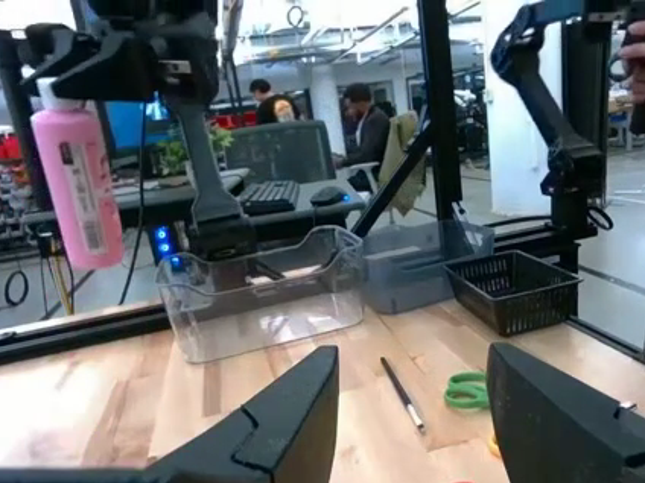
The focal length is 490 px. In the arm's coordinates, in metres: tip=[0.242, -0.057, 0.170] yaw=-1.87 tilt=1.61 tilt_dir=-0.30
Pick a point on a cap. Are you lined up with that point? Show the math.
Cap: at (52, 101)
Spot straight below the gripper: below the picture
Error right in the picture ≈ -0.256 m
Error up in the picture ≈ 0.318 m
Picture right, in the arm's axes = (cos(yaw), sin(yaw)) = (cos(-1.87), sin(-1.87)) = (-0.295, -0.956)
Picture up, in the arm's axes = (-sin(yaw), cos(yaw)) = (0.956, -0.295)
Move = error right · picture right + error up · picture up = -0.256 · (-0.295, -0.956) + 0.318 · (0.956, -0.295) = (0.380, 0.151) m
Goal = tip + move = (0.242, -0.057) + (0.380, 0.151) = (0.622, 0.094) m
Length of the move = √(0.380² + 0.151²) = 0.409 m
Lined up (within 0.02 m)? 0.409 ≥ 0.02, so no
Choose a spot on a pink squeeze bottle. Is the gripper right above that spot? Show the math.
Pink squeeze bottle: at (69, 137)
Spot straight below the gripper: below the picture
Error right in the picture ≈ -0.248 m
Error up in the picture ≈ 0.311 m
Picture right, in the arm's axes = (cos(yaw), sin(yaw)) = (cos(-1.87), sin(-1.87)) = (-0.295, -0.956)
Picture up, in the arm's axes = (-sin(yaw), cos(yaw)) = (0.956, -0.295)
Move = error right · picture right + error up · picture up = -0.248 · (-0.295, -0.956) + 0.311 · (0.956, -0.295) = (0.370, 0.145) m
Goal = tip + move = (0.242, -0.057) + (0.370, 0.145) = (0.612, 0.088) m
Length of the move = √(0.370² + 0.145²) = 0.397 m
Lined up (within 0.02 m)? 0.397 ≥ 0.02, so no
